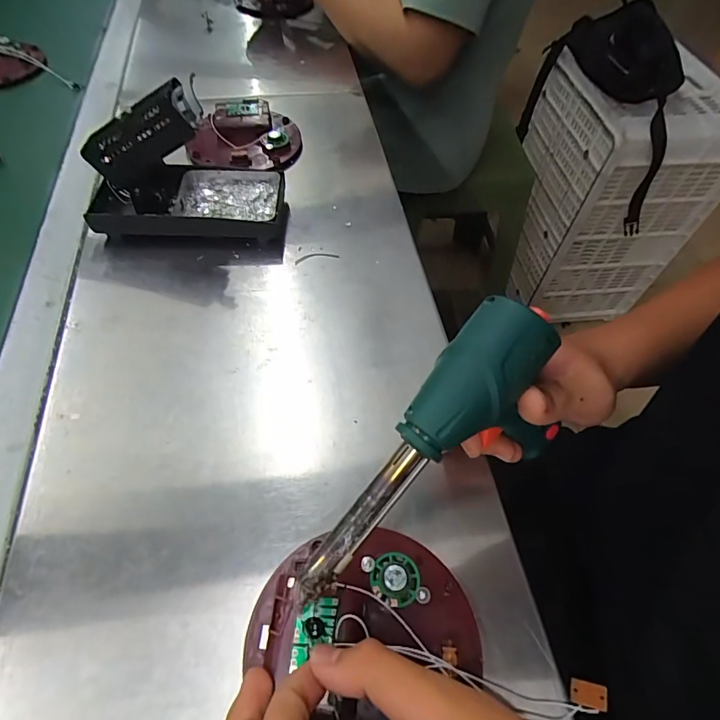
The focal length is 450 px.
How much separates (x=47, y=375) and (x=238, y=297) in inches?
5.89

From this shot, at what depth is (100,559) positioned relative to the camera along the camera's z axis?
0.26 m

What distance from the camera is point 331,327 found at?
357mm

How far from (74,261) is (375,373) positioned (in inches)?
11.16

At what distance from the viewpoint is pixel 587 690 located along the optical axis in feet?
0.78

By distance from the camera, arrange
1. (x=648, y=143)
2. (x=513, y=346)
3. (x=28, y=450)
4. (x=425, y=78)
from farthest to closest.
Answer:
(x=648, y=143) → (x=425, y=78) → (x=28, y=450) → (x=513, y=346)

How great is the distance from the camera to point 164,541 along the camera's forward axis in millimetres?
268

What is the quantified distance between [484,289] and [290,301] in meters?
0.93

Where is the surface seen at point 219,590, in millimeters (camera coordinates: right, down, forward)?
(-80, 131, 254)

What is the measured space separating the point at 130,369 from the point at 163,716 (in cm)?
21.6

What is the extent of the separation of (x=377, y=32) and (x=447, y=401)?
0.59 m

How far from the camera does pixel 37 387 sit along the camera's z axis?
1.051 ft

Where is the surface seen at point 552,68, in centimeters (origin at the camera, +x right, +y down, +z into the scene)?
(42.1, -63.7, 97.6)

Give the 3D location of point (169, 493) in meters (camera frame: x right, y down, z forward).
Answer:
(-0.121, 0.085, 0.285)

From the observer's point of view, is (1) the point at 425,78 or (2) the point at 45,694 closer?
(2) the point at 45,694

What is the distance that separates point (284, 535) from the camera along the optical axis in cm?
26.8

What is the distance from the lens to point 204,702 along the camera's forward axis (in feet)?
0.74

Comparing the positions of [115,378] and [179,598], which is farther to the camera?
[115,378]

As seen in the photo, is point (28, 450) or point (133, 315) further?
point (133, 315)

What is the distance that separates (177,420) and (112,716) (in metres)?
0.16

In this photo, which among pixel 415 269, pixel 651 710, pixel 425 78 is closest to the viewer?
pixel 651 710

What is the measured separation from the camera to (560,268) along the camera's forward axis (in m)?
1.11

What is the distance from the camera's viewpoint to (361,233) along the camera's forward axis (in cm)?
42.4
